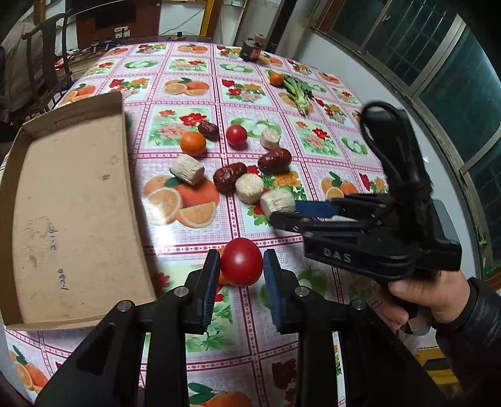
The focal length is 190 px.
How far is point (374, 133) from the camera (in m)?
0.09
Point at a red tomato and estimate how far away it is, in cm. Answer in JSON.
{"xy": [241, 261], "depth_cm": 11.6}
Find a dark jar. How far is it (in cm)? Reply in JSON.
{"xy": [252, 50], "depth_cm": 41.5}
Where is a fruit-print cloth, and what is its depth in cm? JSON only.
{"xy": [188, 88], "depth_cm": 31.5}
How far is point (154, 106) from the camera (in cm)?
27.1
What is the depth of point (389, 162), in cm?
8.3
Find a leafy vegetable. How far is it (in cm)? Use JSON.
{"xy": [297, 91], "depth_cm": 36.3}
